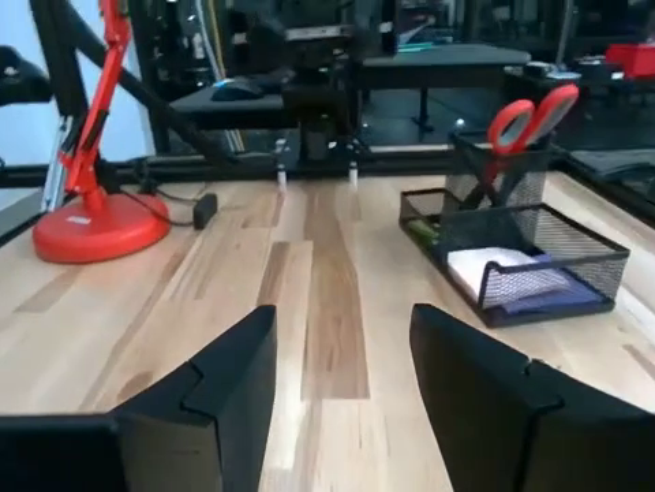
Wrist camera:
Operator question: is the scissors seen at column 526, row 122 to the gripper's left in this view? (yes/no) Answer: No.
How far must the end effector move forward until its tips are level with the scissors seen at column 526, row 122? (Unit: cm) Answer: The scissors seen at column 526, row 122 is 27.6 cm ahead.
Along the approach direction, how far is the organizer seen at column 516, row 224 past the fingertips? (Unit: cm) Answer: 29.8 cm.
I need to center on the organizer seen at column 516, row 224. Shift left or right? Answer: Hmm, right.
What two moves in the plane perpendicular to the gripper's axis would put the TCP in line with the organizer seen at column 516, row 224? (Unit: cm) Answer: You'd move 18.2 cm to the right and 7.1 cm down.
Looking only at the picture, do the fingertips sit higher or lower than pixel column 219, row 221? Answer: In the picture, the fingertips appear lower than pixel column 219, row 221.
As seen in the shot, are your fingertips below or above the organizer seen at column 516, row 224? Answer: In the shot, the fingertips are below the organizer seen at column 516, row 224.
